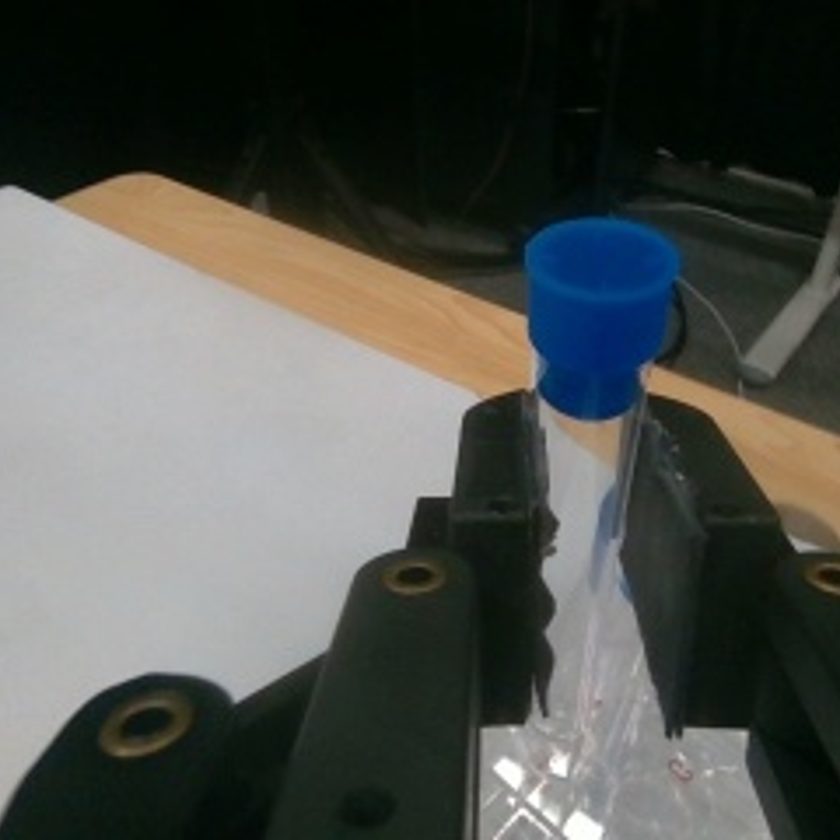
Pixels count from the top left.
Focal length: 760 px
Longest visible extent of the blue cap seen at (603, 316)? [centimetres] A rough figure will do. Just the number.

2

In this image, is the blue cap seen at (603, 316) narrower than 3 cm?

Yes.

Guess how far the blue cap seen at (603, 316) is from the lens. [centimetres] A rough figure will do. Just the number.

6

